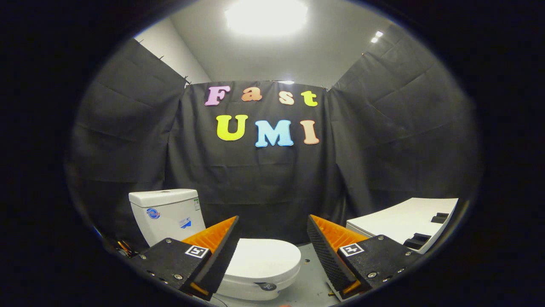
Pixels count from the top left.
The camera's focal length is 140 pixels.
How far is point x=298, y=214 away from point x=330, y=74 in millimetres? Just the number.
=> 2820
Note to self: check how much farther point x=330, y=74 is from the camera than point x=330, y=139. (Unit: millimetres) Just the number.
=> 788
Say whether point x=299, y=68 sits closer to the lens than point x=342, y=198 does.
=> No
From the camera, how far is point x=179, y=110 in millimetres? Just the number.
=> 1179
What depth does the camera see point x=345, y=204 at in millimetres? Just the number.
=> 1043
